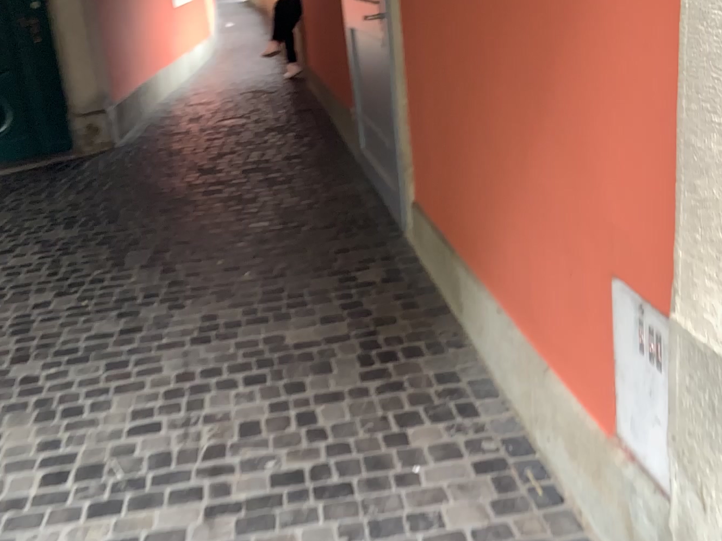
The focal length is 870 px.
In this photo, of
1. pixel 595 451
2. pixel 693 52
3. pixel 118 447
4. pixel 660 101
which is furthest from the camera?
pixel 118 447

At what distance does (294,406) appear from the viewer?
2.85 metres

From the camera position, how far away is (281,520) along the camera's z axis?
91.5 inches

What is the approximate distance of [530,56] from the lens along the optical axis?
2.05 metres

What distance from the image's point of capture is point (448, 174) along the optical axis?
2982 mm

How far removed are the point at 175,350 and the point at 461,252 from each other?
3.81ft

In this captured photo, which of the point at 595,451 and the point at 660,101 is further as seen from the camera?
the point at 595,451

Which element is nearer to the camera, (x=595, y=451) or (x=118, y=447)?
(x=595, y=451)

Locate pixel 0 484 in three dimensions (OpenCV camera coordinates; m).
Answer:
(-1.07, 0.64, 2.58)

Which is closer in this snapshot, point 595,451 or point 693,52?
point 693,52

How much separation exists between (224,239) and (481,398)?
2.02 m

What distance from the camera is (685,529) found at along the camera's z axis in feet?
5.09

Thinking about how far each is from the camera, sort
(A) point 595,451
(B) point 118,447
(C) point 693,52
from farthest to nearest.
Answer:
(B) point 118,447 > (A) point 595,451 > (C) point 693,52

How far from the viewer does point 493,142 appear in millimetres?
2451

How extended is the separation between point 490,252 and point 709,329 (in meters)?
1.30

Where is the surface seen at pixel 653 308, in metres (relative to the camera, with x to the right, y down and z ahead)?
(0.54, 0.07, 1.62)

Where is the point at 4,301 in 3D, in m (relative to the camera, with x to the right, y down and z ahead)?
(-1.62, 0.14, 3.93)

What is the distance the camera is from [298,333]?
3350 millimetres

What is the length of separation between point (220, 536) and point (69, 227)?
3.04 m

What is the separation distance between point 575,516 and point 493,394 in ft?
2.09

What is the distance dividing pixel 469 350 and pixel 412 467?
67 centimetres

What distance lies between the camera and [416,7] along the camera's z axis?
306 cm

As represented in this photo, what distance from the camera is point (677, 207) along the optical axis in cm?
143
